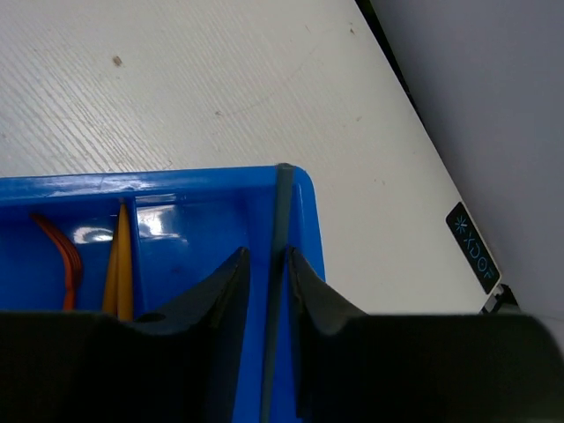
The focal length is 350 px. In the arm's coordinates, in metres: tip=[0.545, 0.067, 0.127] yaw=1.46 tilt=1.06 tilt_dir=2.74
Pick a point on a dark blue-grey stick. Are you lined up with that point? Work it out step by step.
Dark blue-grey stick: at (285, 171)
Going straight down, the gripper lands at: (204, 253)
Error right in the image ≈ 0.016 m
Error up in the image ≈ 0.042 m
Image right, in the arm's axes = (cos(yaw), sin(yaw)) = (cos(1.46), sin(1.46)) = (0.111, 0.994)
Image up, in the arm's axes = (-sin(yaw), cos(yaw)) = (-0.994, 0.111)
Move = error right · image right + error up · image up = 0.016 · (0.111, 0.994) + 0.042 · (-0.994, 0.111) = (-0.040, 0.021) m
New position = tip + move = (0.545, 0.067) + (-0.040, 0.021) = (0.505, 0.088) m
Distance to move = √((-0.040)² + 0.021²) = 0.045 m
Lined up (within 0.02 m)? 0.045 ≥ 0.02, so no
